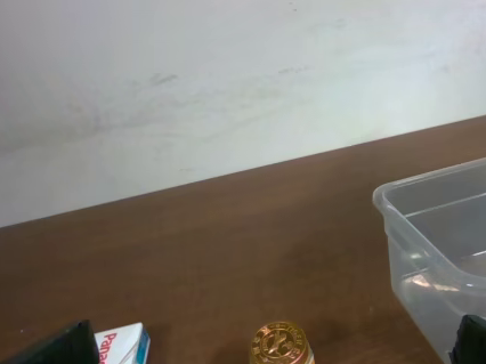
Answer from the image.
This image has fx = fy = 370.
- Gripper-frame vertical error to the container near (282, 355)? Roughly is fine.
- down: 12 centimetres
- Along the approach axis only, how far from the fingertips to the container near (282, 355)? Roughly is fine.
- 10 centimetres
